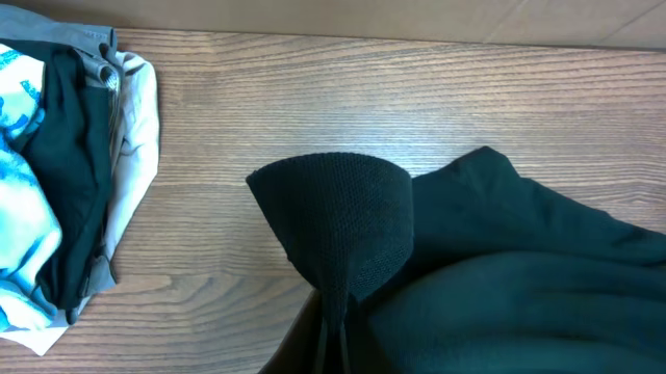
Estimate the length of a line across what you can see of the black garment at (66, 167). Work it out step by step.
Physical span ≈ 18.4 cm
Opposite edges: (51, 44), (81, 290)
Apparent span = √((81 - 51)² + (290 - 44)²) = 248 px
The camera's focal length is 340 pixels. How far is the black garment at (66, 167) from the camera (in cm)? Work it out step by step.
Depth = focal length × physical span / apparent span = 340 × 18.4 / 248 = 25.2 cm
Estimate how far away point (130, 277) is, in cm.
32.2
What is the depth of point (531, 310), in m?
0.324
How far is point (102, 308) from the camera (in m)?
0.317
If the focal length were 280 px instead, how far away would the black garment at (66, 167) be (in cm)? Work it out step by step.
Depth = focal length × physical span / apparent span = 280 × 18.4 / 248 = 20.8 cm
